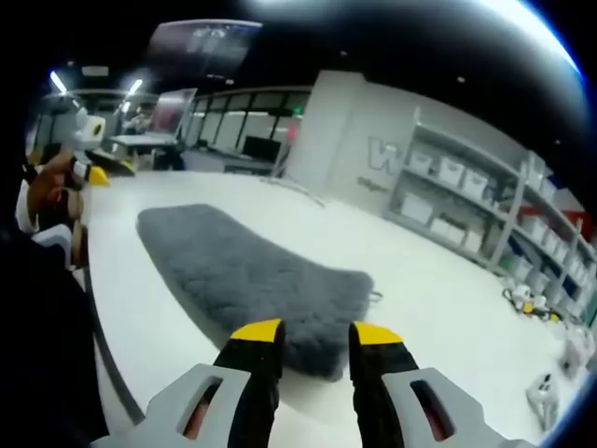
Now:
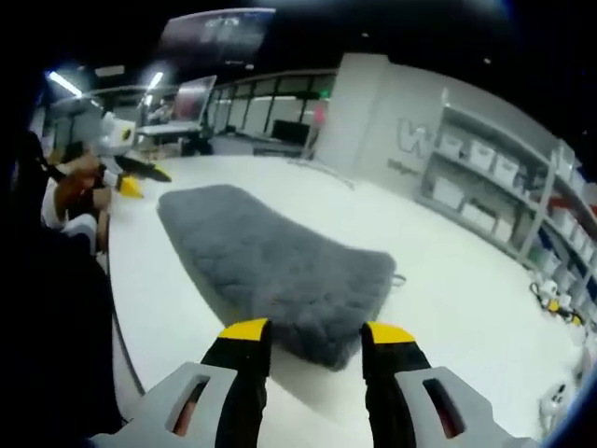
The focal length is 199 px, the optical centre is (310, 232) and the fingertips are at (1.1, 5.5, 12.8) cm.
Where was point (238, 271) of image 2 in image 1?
[228, 292]
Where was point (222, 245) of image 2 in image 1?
[206, 265]
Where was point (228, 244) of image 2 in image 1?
[212, 264]
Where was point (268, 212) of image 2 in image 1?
[247, 232]
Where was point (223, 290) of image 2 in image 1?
[216, 312]
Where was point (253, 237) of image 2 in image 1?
[236, 258]
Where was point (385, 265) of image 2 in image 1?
[364, 283]
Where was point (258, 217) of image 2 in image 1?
[238, 238]
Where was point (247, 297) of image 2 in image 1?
[242, 319]
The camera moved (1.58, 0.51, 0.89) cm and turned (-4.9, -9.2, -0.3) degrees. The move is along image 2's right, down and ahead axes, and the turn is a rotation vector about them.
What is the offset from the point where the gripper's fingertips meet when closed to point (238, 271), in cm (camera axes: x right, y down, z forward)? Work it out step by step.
In image 1: (228, 292)
Lens distortion: too large to triangulate
Depth by eye ~ 16.6 cm
Right of the camera ~ -6.4 cm
Down from the camera ~ 3.4 cm
From the fingertips = (right, down, depth) - fingertips = (-6.4, 3.4, 16.6) - (1.1, 5.5, 12.8) = (-7.5, -2.1, 3.8) cm
Would the fingertips close on that exact spot? no
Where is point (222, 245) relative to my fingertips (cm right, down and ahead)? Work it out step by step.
In image 1: (206, 265)
Lens distortion: too large to triangulate
Depth by eye ~ 19.7 cm
Right of the camera ~ -9.4 cm
Down from the camera ~ 1.3 cm
From the fingertips = (right, down, depth) - fingertips = (-9.4, 1.3, 19.7) - (1.1, 5.5, 12.8) = (-10.5, -4.2, 6.9) cm
Would the fingertips close on that exact spot? no
